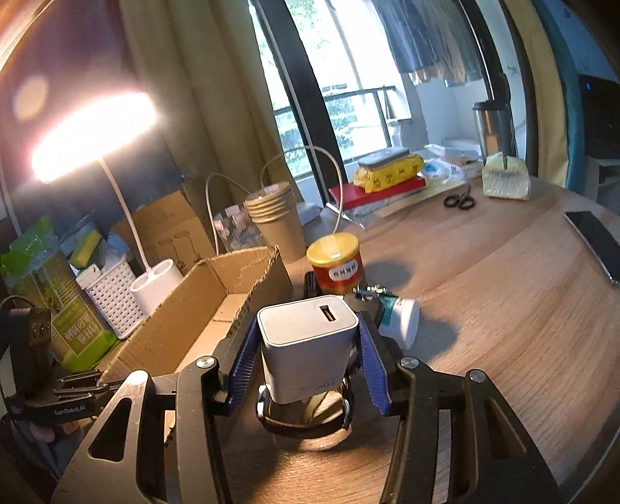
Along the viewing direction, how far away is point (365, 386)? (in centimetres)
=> That's 17 centimetres.
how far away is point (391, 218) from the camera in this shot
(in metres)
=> Its depth is about 0.39 metres.
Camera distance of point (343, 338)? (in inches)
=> Point (343, 338) sits about 4 inches away.
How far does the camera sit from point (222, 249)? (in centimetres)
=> About 39 centimetres from the camera.
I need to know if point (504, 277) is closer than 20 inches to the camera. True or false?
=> True.
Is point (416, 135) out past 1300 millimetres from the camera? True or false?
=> True.
